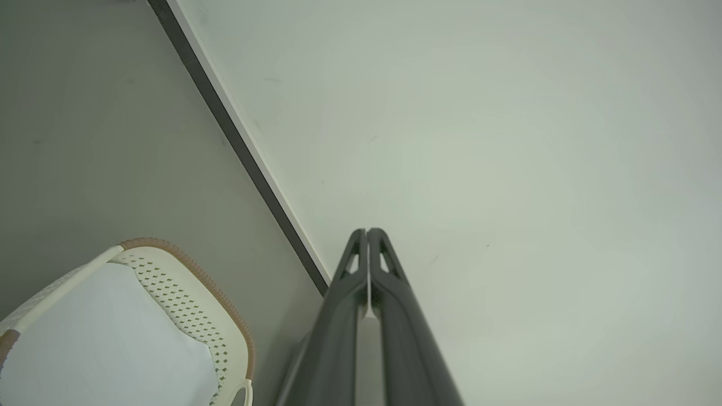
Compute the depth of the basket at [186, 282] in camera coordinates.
~40.6cm
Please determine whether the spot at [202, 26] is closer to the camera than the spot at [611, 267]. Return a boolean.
True
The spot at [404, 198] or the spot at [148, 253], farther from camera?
The spot at [404, 198]
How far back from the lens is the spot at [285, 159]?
~75.4cm
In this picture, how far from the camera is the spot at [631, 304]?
~85.4cm
